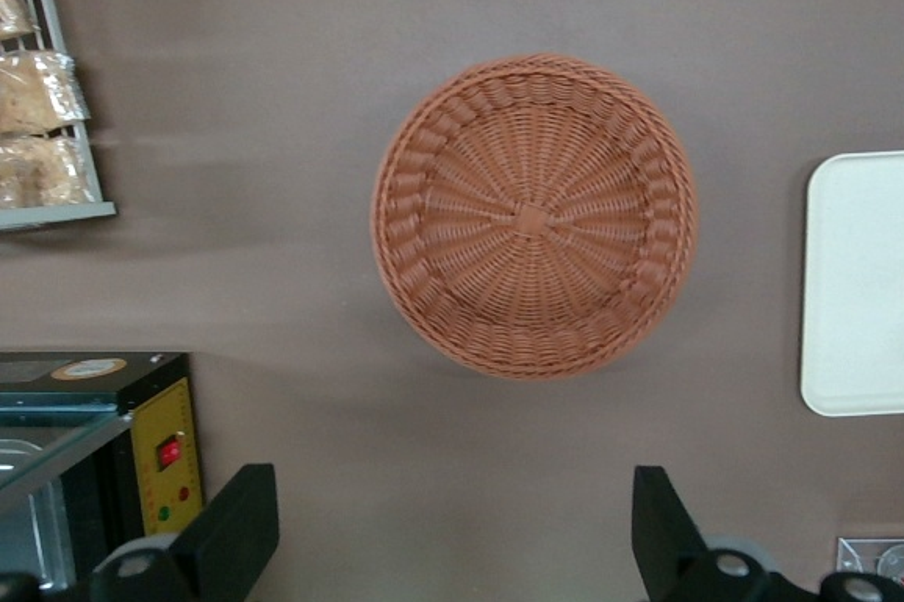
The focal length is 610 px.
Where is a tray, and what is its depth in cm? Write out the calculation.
Position in the image: (892, 290)
Edge pixels: (900, 152), (900, 413)
Apparent size = 413 - 152 = 261 px
Physical size ≈ 26.7 cm
Depth = focal length * physical size / apparent size = 610 * 26.7 / 261 = 62.4 cm
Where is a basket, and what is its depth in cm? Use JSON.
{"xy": [535, 218], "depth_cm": 58.7}
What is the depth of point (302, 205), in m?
0.61
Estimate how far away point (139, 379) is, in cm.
55.2
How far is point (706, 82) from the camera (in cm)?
57.3
